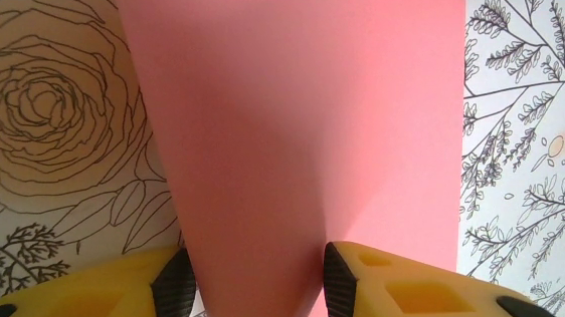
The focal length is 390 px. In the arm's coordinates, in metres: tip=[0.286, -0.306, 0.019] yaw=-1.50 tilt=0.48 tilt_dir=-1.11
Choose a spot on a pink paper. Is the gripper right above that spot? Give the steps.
Pink paper: pixel (294, 5)
Where the gripper would land: (254, 259)
Gap right in the image ≈ 0.010 m
Gap up in the image ≈ 0.058 m
Image right, in the arm's axes = (cos(yaw), sin(yaw)) = (cos(-1.50), sin(-1.50)) = (0.071, -0.997)
Image up, in the arm's axes = (-sin(yaw), cos(yaw)) = (0.997, 0.071)
Move = gap right · image right + gap up · image up = 0.010 · (0.071, -0.997) + 0.058 · (0.997, 0.071) = (0.059, -0.006) m
Goal = tip + move = (0.286, -0.306) + (0.059, -0.006) = (0.345, -0.312) m
Distance to move = √(0.059² + (-0.006)²) = 0.059 m
Lined up (within 0.02 m)? 0.059 ≥ 0.02, so no
